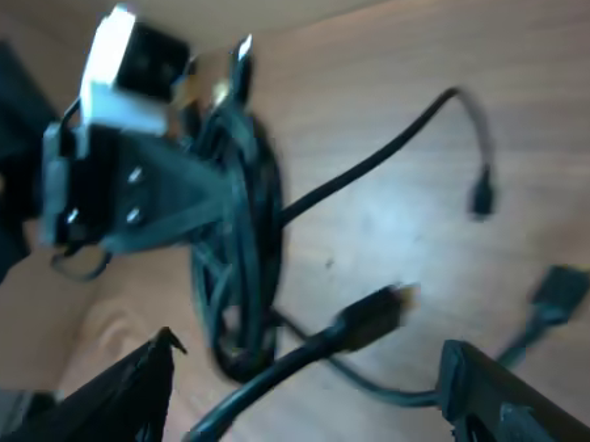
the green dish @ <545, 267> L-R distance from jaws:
Not visible.
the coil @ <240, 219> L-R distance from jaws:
Left 25 millimeters.
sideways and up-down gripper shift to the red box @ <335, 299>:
No red box in view.
